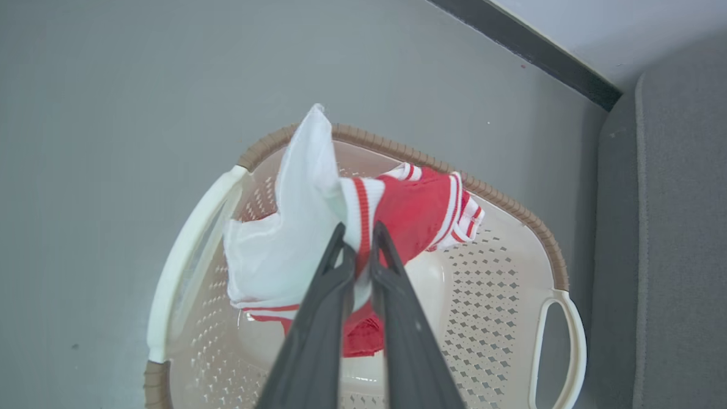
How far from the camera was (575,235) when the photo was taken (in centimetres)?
47.8

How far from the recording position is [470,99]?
0.461m

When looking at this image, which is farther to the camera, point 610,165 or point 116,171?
point 610,165

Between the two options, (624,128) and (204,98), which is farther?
(624,128)

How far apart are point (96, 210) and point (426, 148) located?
383mm

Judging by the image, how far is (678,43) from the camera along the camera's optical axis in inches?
16.16

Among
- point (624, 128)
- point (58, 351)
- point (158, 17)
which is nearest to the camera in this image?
point (58, 351)

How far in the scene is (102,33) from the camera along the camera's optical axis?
0.301 meters

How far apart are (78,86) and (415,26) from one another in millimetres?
427

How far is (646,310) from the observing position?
32.8cm

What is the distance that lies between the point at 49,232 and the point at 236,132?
0.197 metres

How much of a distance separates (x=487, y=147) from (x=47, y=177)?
1.734 feet

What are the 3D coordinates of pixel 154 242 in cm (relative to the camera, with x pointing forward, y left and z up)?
(28.1, 20.6, -3.7)

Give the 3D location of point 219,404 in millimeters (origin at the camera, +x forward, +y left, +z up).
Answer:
(197, 103, -143)

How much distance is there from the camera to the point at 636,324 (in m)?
0.334

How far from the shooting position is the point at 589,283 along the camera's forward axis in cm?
46.5

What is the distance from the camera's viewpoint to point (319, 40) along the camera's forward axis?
0.390 meters
